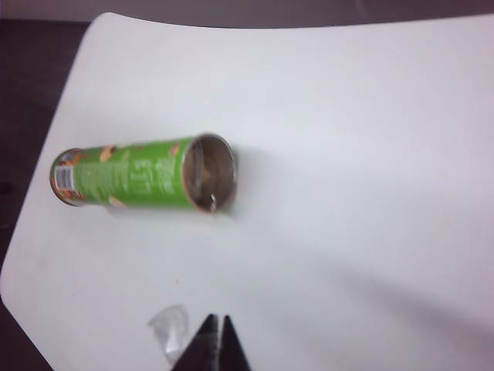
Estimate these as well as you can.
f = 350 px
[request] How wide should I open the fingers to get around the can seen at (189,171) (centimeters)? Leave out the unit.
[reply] 5.9
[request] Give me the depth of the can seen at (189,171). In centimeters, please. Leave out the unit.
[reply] 28.6
